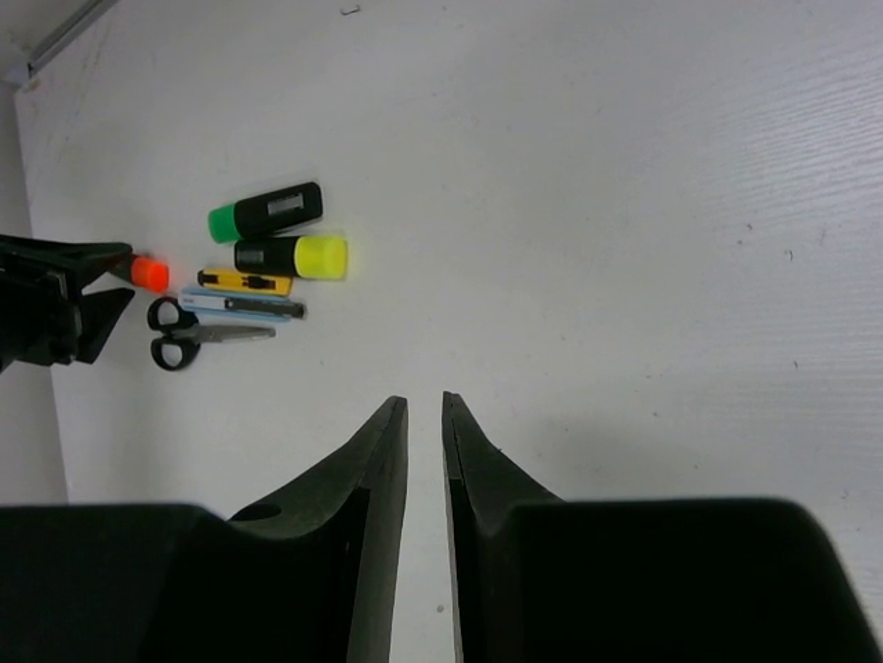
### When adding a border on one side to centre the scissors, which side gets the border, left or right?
left

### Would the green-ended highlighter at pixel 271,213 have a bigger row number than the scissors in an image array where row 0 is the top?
no

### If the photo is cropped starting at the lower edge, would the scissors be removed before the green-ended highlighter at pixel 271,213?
yes

